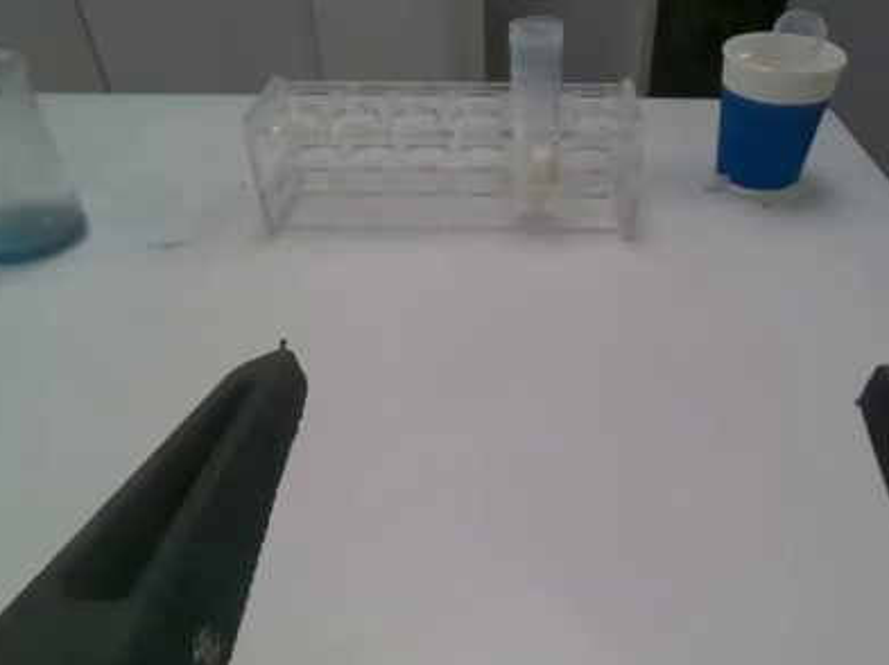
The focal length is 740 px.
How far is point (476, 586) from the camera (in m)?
0.285
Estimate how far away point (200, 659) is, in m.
0.087
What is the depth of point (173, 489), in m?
0.091
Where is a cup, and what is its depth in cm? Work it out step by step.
Pixel: (777, 93)
Opposite edges: (722, 109), (821, 117)
Span in pixels = sqrt((821 - 722)^2 + (117 - 109)^2) = 99 px
Physical span: about 6.4 cm
Depth = focal length * physical span / span in pixels = 740 * 6.4 / 99 = 47.8 cm
